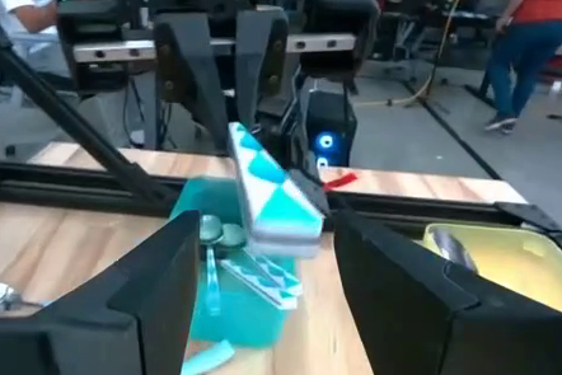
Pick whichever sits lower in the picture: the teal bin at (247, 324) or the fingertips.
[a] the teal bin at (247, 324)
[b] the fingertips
a

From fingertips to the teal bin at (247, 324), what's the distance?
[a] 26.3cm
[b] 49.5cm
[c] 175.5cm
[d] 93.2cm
a

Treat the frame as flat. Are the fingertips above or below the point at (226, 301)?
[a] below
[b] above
b

